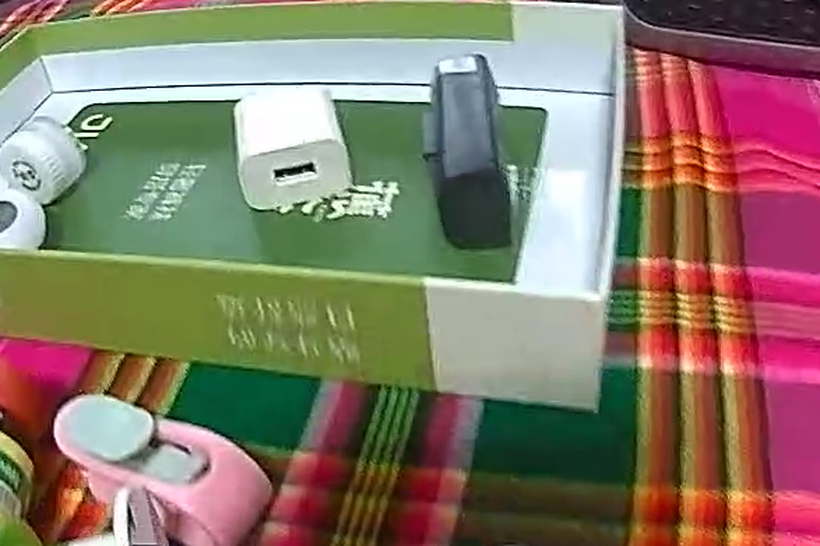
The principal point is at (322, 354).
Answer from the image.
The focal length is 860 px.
1. where is the white charger relative to the camera? answer as x, y, z in cm, using x right, y down, z forward.
(-0.8, -6.1, 25.0)
